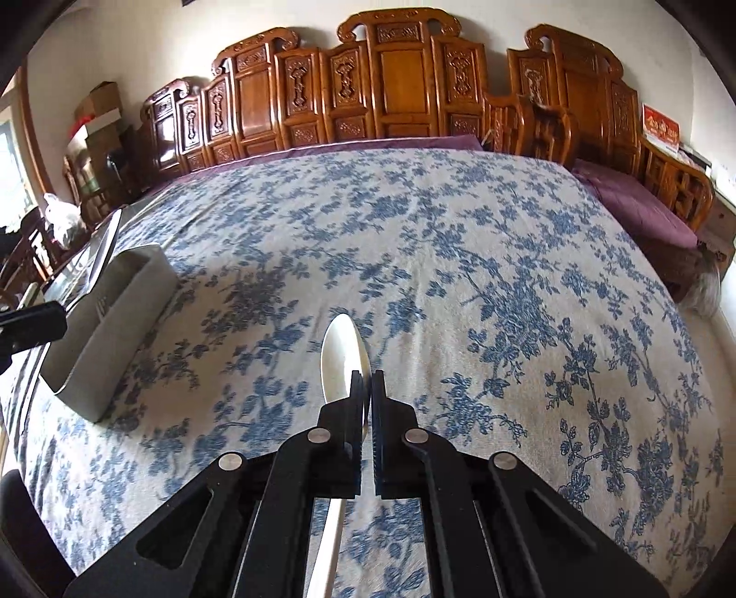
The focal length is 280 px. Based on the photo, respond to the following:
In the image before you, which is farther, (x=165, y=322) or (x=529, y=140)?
(x=529, y=140)

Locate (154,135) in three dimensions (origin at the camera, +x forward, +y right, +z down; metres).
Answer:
(1.155, -1.353, -1.116)

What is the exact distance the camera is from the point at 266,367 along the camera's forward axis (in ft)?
0.632

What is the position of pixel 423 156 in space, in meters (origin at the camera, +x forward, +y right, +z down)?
(0.472, 0.107, -0.291)

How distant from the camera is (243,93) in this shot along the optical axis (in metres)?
0.985

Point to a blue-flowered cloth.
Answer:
(460, 276)

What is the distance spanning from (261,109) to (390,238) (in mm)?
1271

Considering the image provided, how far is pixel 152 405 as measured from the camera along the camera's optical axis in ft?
0.570

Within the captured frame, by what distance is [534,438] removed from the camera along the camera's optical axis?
134 millimetres

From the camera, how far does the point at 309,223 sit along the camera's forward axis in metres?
0.328

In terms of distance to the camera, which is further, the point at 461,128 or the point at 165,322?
the point at 461,128

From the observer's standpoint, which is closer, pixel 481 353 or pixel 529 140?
pixel 481 353

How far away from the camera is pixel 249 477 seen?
0.211ft

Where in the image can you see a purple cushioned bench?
(640,207)

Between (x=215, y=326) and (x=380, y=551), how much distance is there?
0.216 metres

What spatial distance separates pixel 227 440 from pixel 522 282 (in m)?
0.261

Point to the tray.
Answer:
(120, 318)

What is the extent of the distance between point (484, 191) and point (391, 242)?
0.609ft

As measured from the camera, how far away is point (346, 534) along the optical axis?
11.3cm

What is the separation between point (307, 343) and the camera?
0.203 metres

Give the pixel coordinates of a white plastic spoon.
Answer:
[343,359]
